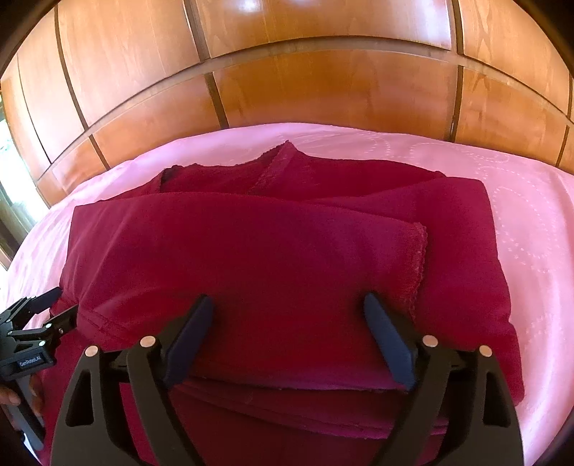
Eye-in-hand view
Depth-wise, the spot at (443,186) or the spot at (274,350): which comes first? Answer in JSON.
Answer:
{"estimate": "spot at (274,350)"}
What is the range offset of the spot at (155,189) behind the garment at pixel (251,244)? Report lengths in cm. Answer in JSON.
Answer:
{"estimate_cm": 8.1}
quick check: the spot at (303,265) or the spot at (384,192) closer to cam? Answer in JSON.
Answer:
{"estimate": "spot at (303,265)"}
Give me the range from the camera to the spot at (429,192). Report lengths in cm. Answer in JSON.
Answer:
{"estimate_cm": 12.4}
